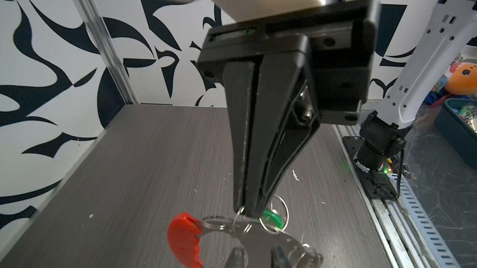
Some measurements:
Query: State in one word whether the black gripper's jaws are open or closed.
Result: Closed
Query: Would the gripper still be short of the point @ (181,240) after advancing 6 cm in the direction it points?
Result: no
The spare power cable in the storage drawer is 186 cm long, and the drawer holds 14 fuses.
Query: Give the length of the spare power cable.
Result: The spare power cable is 186 cm long.
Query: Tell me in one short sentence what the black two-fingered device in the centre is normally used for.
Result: It is normally used for gripping and picking up objects.
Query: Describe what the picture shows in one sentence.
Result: A black robotic gripper reaches down over a grey wood-grain surface towards metal rings and a red item, with a black-and-white patterned wall behind.
